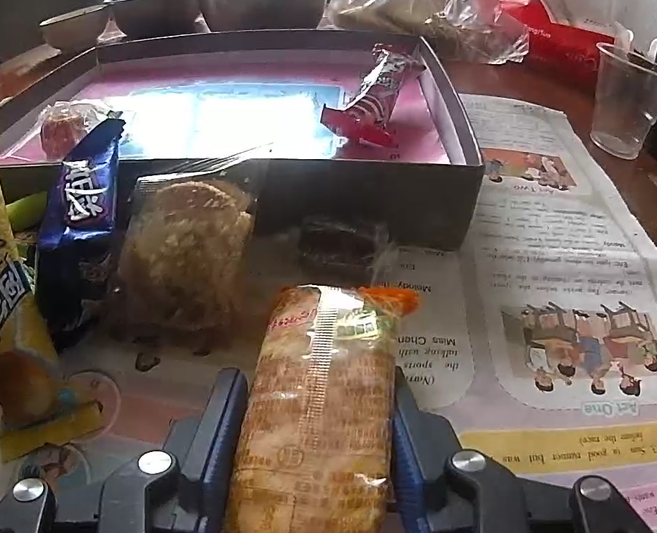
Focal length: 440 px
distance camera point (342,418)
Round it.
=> 4 in
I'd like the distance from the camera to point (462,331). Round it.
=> 6 in
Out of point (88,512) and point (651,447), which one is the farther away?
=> point (651,447)
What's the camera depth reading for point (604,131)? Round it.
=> 10 in
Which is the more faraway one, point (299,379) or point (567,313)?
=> point (567,313)
